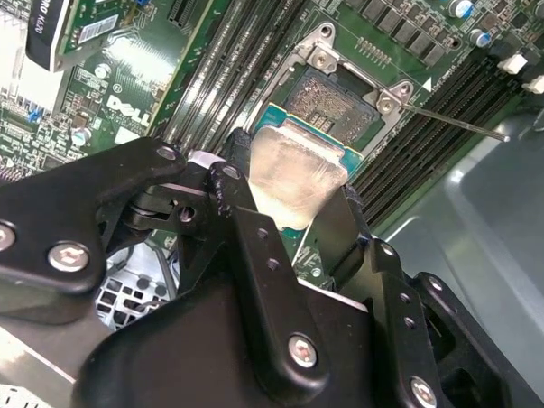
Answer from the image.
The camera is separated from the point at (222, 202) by 3.8 inches.
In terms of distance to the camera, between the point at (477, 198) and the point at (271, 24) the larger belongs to the point at (477, 198).
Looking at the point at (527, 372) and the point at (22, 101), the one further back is the point at (22, 101).
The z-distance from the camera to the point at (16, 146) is 8.8 inches.
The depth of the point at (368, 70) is 7.7 inches.
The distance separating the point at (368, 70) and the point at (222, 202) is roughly 5.5 inches.
